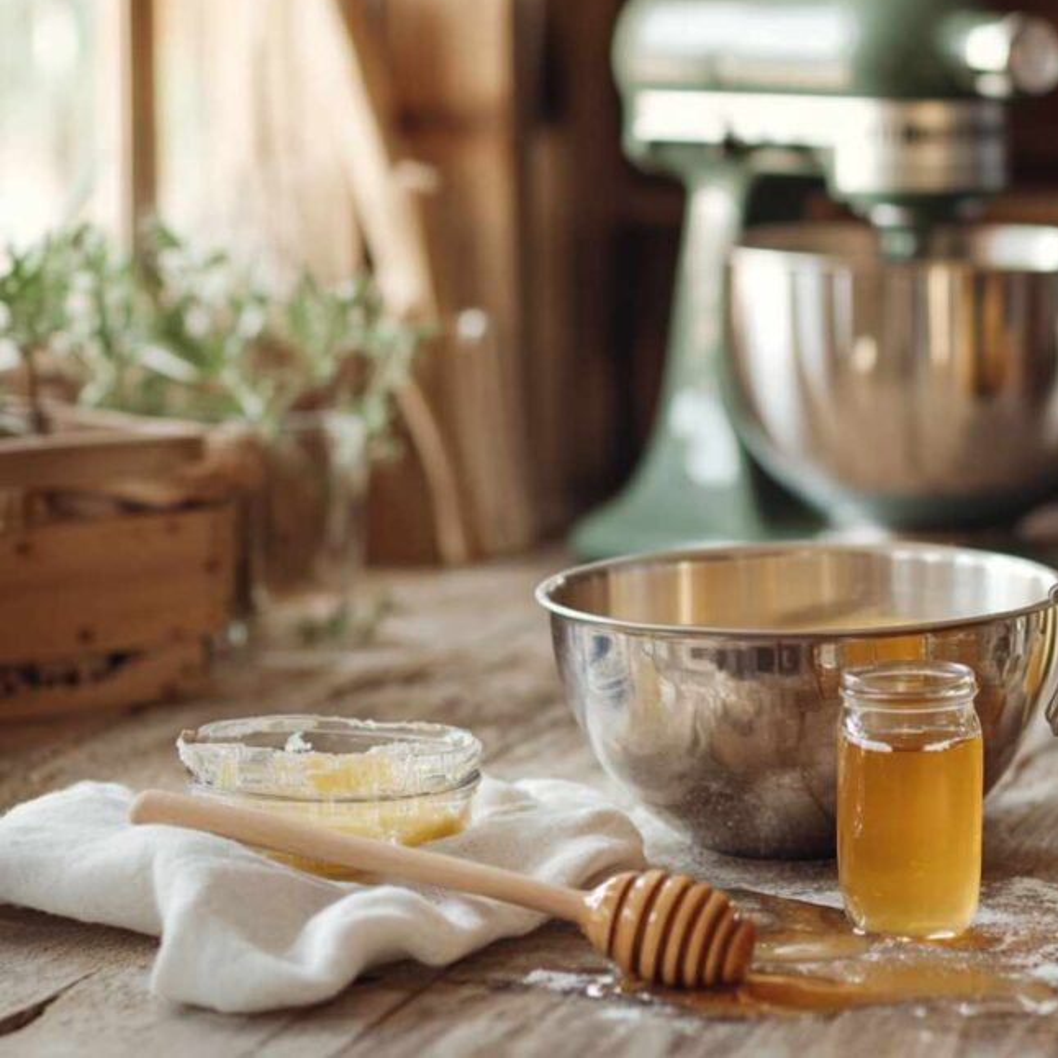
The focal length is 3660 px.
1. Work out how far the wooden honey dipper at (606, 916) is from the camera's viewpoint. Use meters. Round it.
1.18
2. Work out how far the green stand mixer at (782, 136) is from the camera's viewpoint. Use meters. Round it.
1.83
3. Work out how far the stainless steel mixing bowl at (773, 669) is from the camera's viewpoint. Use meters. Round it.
1.27
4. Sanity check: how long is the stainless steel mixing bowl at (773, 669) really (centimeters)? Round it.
17
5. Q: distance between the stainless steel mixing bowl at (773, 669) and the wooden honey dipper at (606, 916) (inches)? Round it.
5
